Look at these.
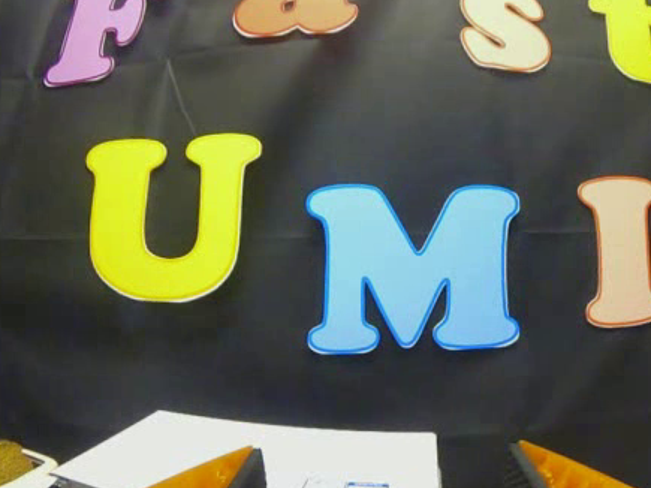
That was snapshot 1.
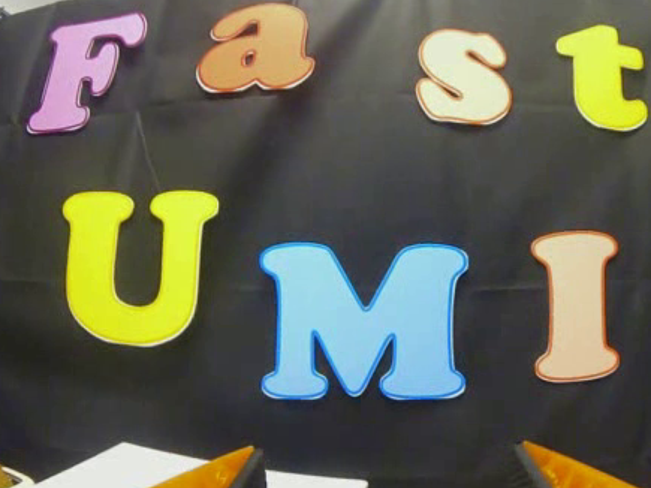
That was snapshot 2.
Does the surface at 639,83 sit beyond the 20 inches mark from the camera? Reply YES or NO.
YES
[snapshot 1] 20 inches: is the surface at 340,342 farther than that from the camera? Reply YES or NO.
YES
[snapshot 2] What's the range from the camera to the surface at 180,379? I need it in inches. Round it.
31
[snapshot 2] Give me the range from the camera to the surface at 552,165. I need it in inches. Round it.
29
